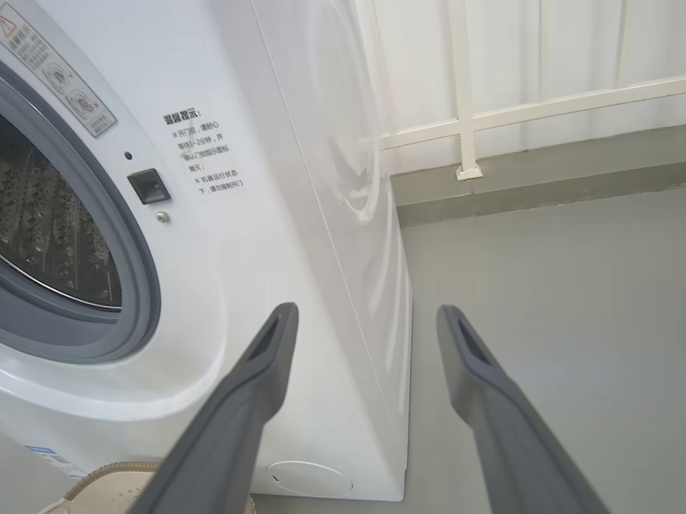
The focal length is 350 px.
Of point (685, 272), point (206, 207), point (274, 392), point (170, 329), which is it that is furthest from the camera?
point (685, 272)

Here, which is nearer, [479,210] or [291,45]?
[291,45]

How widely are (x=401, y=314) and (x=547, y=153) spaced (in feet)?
2.659

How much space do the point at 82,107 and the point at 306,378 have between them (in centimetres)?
24.5

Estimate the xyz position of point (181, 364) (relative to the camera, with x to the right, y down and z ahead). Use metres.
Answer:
(-0.159, 0.107, 0.351)

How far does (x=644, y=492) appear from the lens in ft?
1.221

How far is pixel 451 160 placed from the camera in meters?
1.061

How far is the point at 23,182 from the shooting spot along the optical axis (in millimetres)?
504

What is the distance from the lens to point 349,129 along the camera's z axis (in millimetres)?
366

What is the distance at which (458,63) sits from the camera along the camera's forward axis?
0.855 m

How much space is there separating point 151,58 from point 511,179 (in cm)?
98.0

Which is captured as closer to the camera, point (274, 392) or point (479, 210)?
point (274, 392)

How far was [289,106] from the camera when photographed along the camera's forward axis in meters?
0.224

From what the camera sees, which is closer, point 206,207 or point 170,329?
point 206,207

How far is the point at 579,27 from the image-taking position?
807 mm

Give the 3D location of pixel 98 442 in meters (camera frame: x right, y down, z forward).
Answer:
(-0.319, 0.244, 0.459)

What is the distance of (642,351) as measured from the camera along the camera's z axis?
1.691 ft

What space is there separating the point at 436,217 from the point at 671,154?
0.609 meters

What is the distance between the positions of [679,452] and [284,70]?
59.4 centimetres

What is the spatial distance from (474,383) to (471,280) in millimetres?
743

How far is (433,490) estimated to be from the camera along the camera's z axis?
1.452 feet

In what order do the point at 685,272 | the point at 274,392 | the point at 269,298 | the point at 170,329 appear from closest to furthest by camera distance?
the point at 274,392 → the point at 269,298 → the point at 170,329 → the point at 685,272

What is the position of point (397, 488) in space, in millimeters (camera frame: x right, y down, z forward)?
(63, 265, 395)
